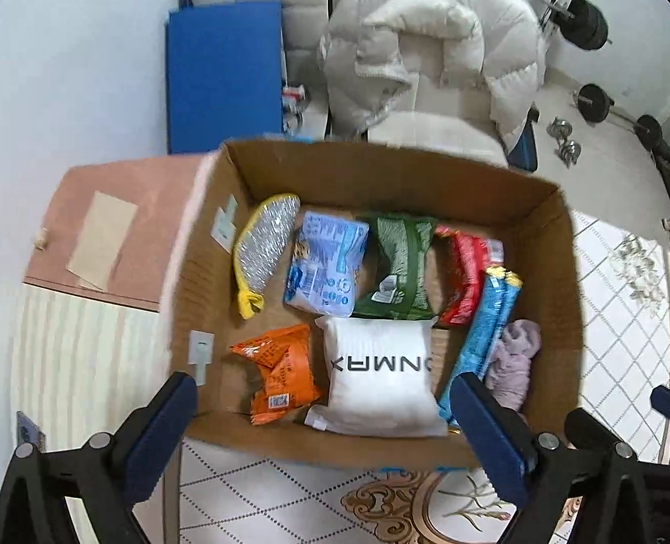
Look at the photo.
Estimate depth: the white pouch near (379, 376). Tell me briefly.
24.5 cm or so.
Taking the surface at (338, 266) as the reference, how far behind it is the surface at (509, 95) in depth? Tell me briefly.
About 33.2 cm further away.
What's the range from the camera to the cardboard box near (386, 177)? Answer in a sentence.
It's roughly 28.8 cm from the lens.
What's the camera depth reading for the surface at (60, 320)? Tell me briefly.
30.9 cm.
